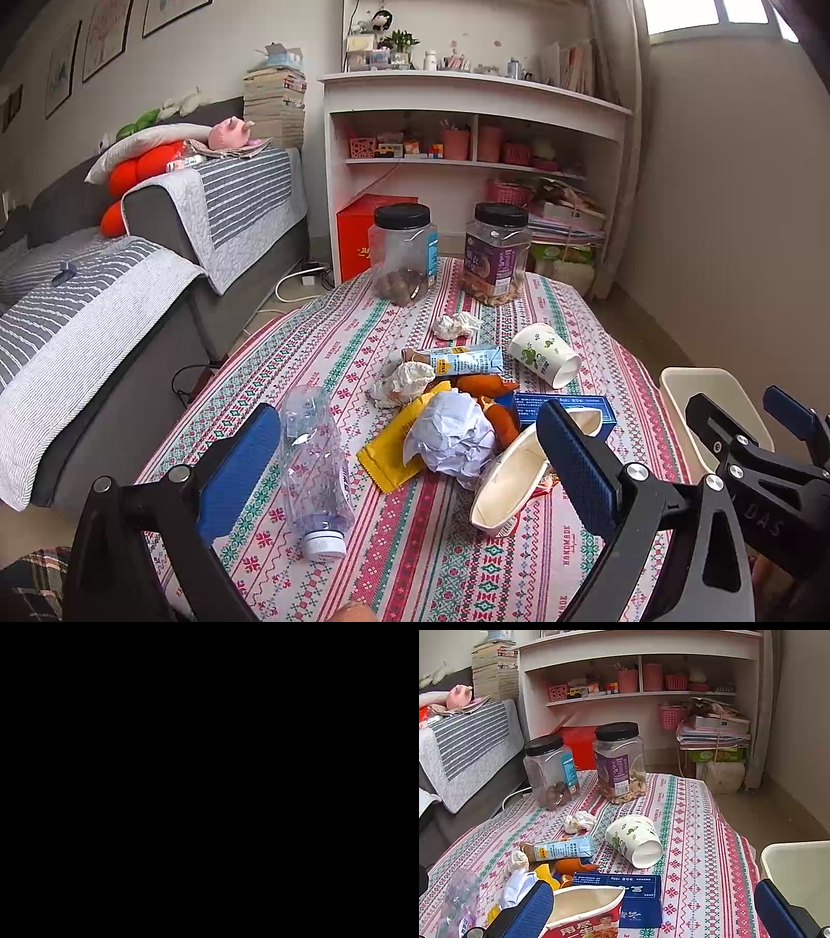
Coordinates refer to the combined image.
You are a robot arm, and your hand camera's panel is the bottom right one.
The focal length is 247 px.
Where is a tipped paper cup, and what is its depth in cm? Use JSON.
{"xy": [636, 838], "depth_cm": 36.4}
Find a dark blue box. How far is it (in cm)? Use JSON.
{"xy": [631, 898], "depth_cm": 26.4}
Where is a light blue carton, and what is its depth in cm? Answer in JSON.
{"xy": [563, 848], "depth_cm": 35.9}
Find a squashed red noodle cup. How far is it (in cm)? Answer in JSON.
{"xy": [575, 928], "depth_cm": 21.9}
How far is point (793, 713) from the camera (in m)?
0.844
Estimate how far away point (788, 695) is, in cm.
85.2
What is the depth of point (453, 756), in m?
0.650
